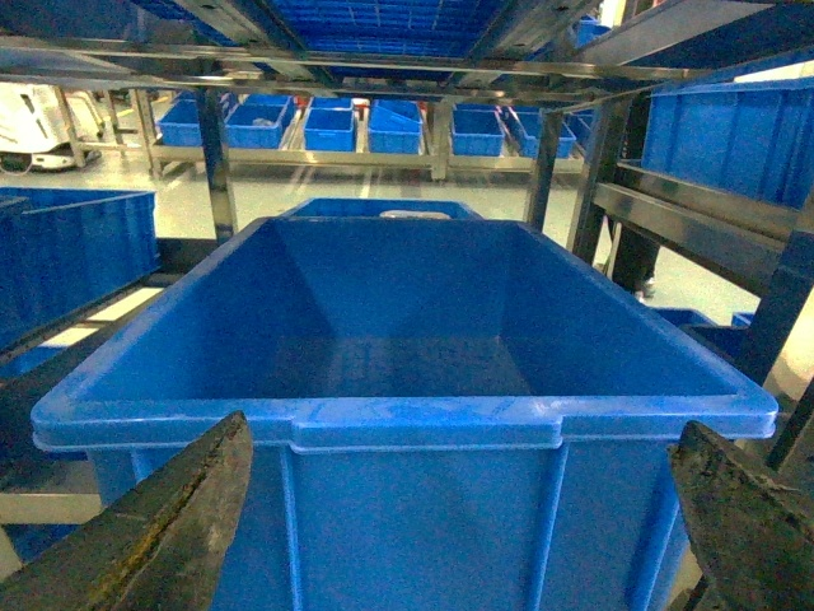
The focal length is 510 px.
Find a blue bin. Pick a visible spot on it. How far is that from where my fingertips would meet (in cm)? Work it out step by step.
Where the fingertips would meet: pixel (461, 429), depth ≈ 10.1 cm
Blue bin: pixel (407, 421), depth ≈ 22.2 cm
Ahead = object depth − fingertip depth = 22.2 − 10.1 = 12.1 cm
Right of the fingertips ≈ -1.3 cm
Down from the fingertips ≈ 2.4 cm
Distance = √(ahead² + right² + down²) = √(12.1² + (-1.3)² + 2.4²) = 12.4 cm
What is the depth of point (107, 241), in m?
0.898
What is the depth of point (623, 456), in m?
0.248
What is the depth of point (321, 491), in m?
0.243
